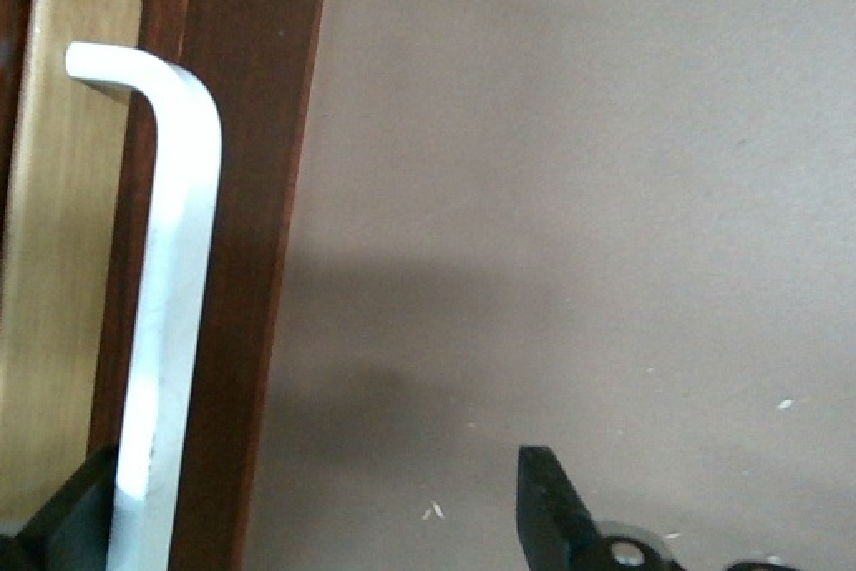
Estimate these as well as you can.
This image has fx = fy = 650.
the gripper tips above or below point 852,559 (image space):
above
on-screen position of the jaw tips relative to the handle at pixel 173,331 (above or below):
below
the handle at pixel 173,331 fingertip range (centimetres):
6
